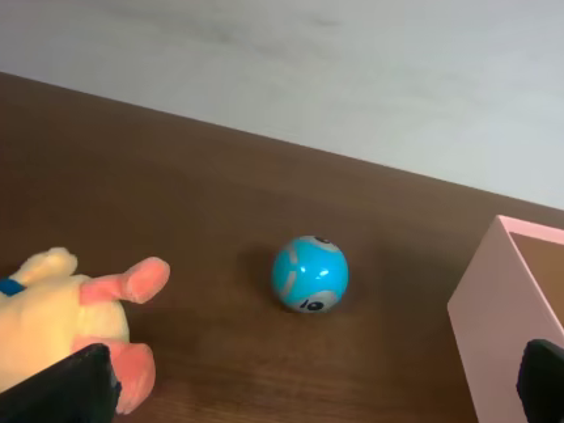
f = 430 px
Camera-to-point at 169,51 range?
22.9 in
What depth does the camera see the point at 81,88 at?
24.5 in
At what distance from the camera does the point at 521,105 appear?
21.6 in
